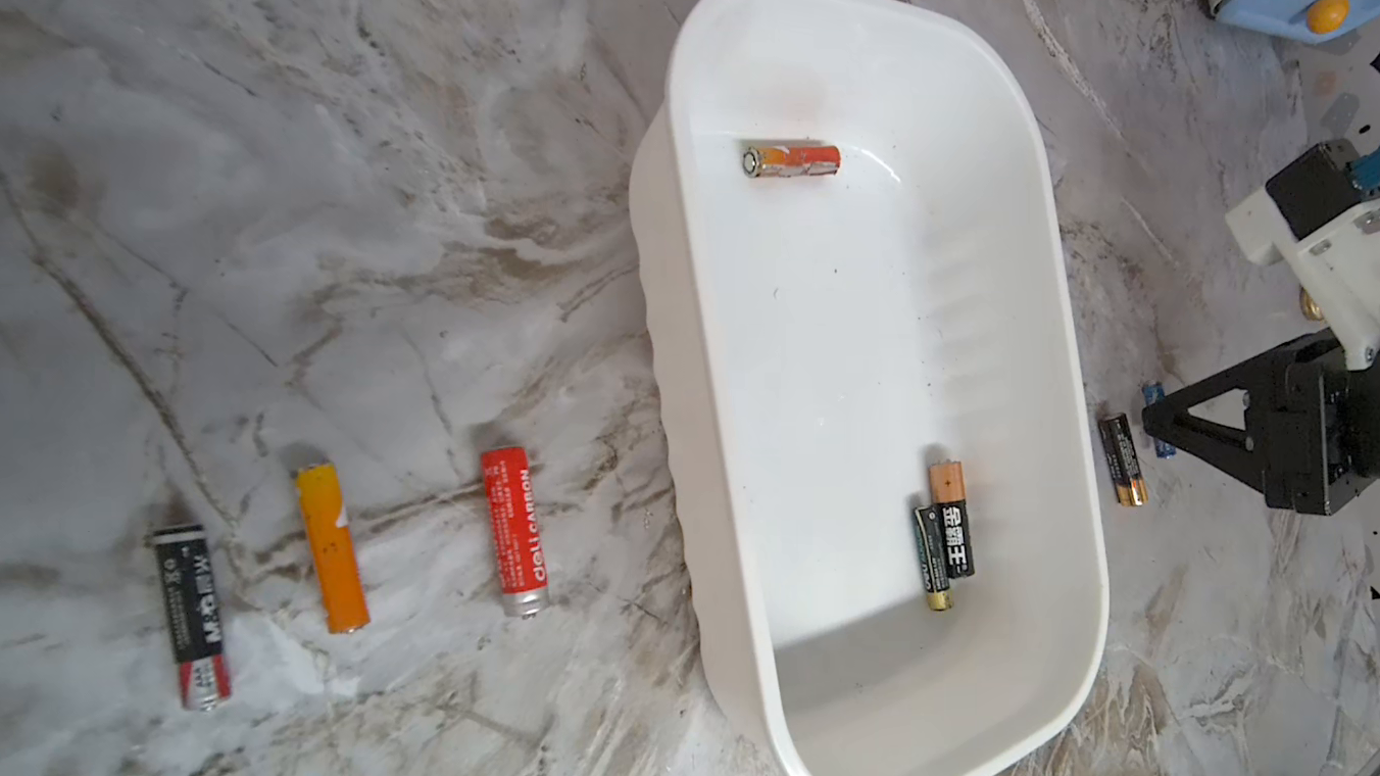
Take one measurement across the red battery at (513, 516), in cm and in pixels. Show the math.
True size ~ 4.9 cm
Endpoints: (502, 448), (529, 615)
Size in the image = sqrt((529 - 502)**2 + (615 - 448)**2) = 169 px
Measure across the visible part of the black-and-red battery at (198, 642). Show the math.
True size ~ 4.3 cm
Endpoints: (175, 527), (211, 707)
Size in the image = sqrt((211 - 175)**2 + (707 - 527)**2) = 184 px
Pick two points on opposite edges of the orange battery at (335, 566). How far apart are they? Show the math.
True size ~ 4.4 cm
Endpoints: (313, 465), (350, 632)
Size in the image = sqrt((350 - 313)**2 + (632 - 465)**2) = 171 px
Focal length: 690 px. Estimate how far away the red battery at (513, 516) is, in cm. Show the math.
Depth = focal length * true size / size in the image = 690 * 4.9 / 169 = 20.0 cm
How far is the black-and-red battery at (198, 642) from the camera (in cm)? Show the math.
Depth = focal length * true size / size in the image = 690 * 4.3 / 184 = 16.1 cm
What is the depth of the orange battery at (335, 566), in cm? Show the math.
Depth = focal length * true size / size in the image = 690 * 4.4 / 171 = 17.8 cm
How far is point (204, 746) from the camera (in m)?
0.176
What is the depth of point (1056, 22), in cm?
39.6
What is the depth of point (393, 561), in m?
0.201
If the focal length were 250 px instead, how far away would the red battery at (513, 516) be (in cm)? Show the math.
Depth = focal length * true size / size in the image = 250 * 4.9 / 169 = 7.2 cm
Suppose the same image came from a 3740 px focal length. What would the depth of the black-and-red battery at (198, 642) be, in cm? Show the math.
Depth = focal length * true size / size in the image = 3740 * 4.3 / 184 = 87.4 cm
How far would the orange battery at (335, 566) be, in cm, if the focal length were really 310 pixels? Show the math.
Depth = focal length * true size / size in the image = 310 * 4.4 / 171 = 8.0 cm
